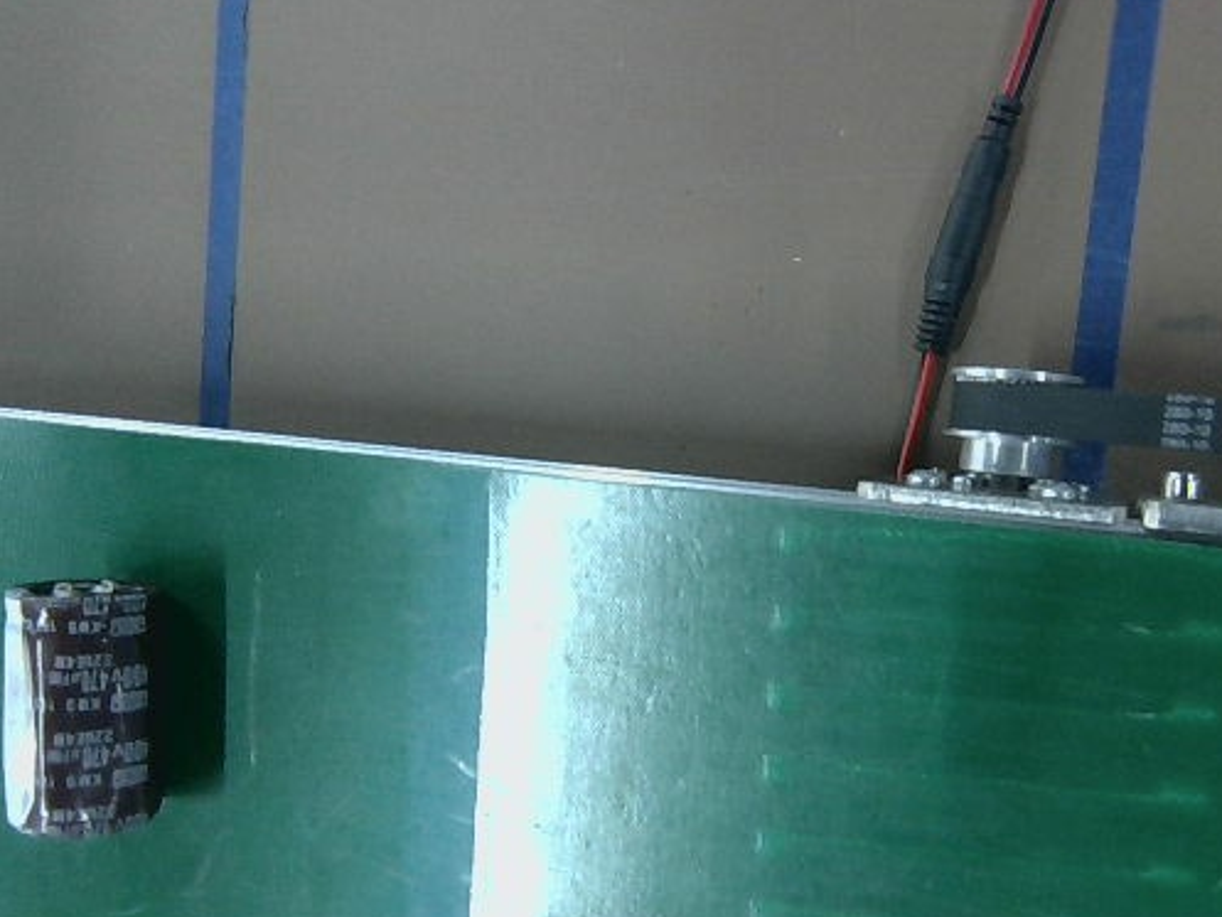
[request] Guess how far the capacitor at [82, 765] is from the lens. Answer in cm.
[reply] 24.5
[request] Sanity check: how long is the capacitor at [82, 765] really? Answer in cm.
[reply] 5.5
